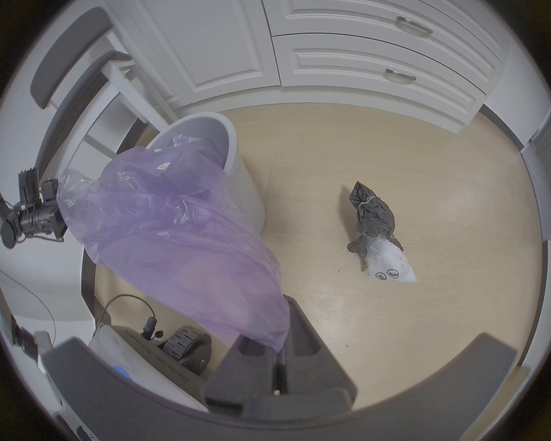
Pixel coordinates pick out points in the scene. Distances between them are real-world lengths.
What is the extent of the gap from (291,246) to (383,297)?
25.2 centimetres

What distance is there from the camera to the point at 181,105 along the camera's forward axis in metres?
0.496

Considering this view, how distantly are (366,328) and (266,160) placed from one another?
520 millimetres

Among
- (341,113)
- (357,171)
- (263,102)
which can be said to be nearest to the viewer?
(357,171)

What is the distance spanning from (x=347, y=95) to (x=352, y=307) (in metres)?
0.657

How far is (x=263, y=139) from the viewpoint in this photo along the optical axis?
45.7 cm

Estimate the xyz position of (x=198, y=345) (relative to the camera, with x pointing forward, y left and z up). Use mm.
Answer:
(252, 175, -282)

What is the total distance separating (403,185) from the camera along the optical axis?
0.329 metres

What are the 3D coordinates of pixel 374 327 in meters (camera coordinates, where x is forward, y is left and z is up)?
(0.258, -0.230, -0.246)

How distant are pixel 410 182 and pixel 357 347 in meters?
0.456

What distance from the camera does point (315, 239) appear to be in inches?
13.51

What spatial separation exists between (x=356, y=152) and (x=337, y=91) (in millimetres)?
254

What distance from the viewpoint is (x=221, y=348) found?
301 millimetres

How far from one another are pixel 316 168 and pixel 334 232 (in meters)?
0.184

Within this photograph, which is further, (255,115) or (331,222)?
(255,115)

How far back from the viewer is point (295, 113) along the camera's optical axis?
468 millimetres

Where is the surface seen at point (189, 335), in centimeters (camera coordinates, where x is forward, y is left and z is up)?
(25.3, 19.2, -25.7)

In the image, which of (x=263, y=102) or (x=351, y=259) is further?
(x=263, y=102)

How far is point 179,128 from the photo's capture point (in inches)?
8.03

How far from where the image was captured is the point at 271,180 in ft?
1.340

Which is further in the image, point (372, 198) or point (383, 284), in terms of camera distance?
point (383, 284)

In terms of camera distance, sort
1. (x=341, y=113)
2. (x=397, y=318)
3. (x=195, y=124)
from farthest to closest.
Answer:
1. (x=341, y=113)
2. (x=397, y=318)
3. (x=195, y=124)

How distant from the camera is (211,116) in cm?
18.5
